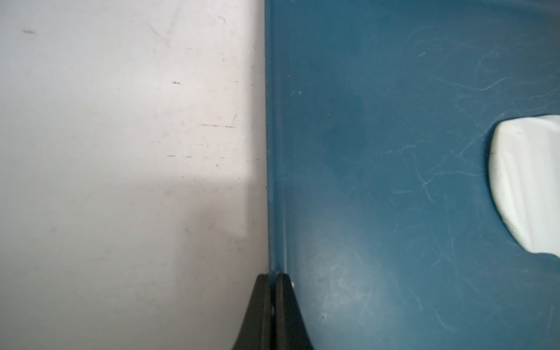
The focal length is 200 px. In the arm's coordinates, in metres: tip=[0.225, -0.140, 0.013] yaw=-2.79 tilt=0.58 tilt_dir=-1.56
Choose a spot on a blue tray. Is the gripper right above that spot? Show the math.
Blue tray: pixel (395, 82)
Spot straight below the gripper: (276, 281)
Error right in the picture ≈ 0.069 m
Error up in the picture ≈ 0.099 m
Picture right, in the arm's axes = (cos(yaw), sin(yaw)) = (cos(-2.79), sin(-2.79)) = (-0.939, -0.344)
Picture up, in the arm's axes = (-sin(yaw), cos(yaw)) = (0.344, -0.939)
Move = error right × picture right + error up × picture up = 0.069 × (-0.939, -0.344) + 0.099 × (0.344, -0.939) = (-0.031, -0.117) m
Target = tip + move = (0.225, -0.140) + (-0.031, -0.117) = (0.194, -0.257) m
Length of the move = √((-0.031)² + (-0.117)²) = 0.121 m
Lined up (within 0.02 m)? 0.121 ≥ 0.02, so no
